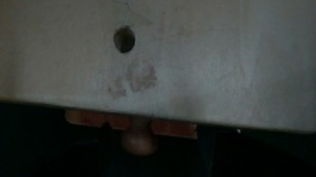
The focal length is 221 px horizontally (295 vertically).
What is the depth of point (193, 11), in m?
0.092
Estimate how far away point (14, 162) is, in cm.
21.6
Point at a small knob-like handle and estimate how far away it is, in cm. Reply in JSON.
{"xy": [136, 142], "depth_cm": 13.6}
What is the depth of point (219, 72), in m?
0.088
